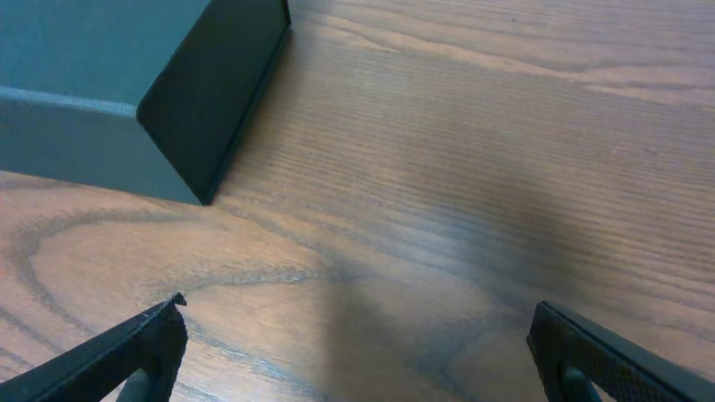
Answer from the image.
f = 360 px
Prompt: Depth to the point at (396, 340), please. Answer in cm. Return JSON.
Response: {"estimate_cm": 17.9}

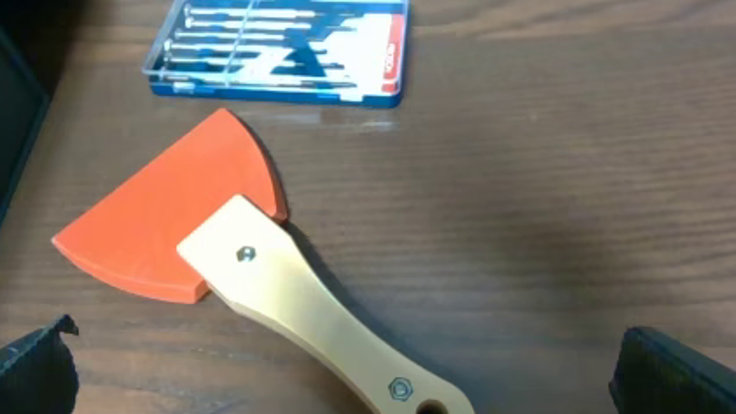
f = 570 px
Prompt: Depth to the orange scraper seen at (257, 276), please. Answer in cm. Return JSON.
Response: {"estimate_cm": 21.2}

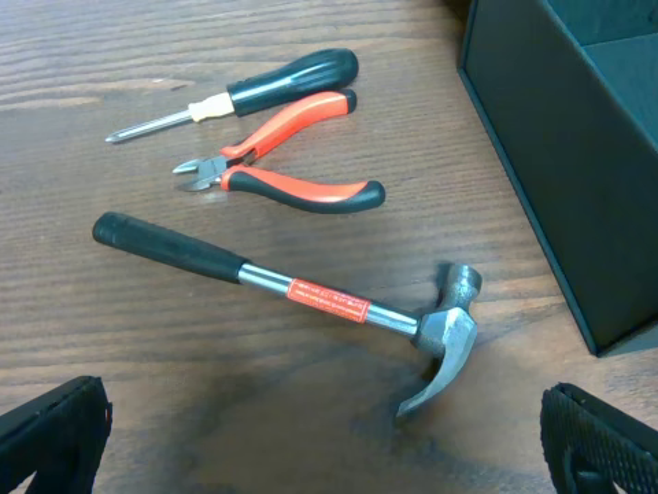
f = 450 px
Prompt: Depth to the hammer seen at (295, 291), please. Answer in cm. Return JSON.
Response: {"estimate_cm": 18.9}

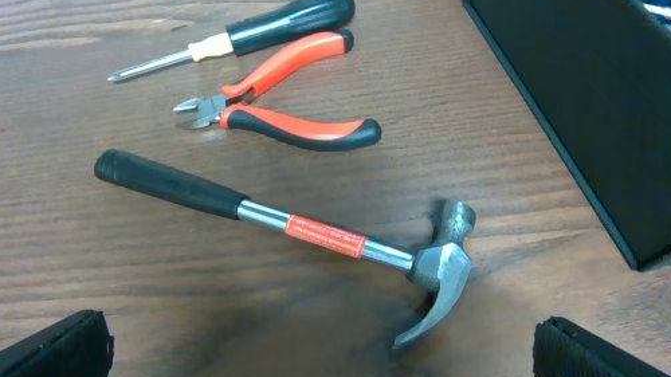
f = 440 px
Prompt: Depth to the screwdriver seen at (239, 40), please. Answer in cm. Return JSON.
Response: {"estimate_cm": 24.6}

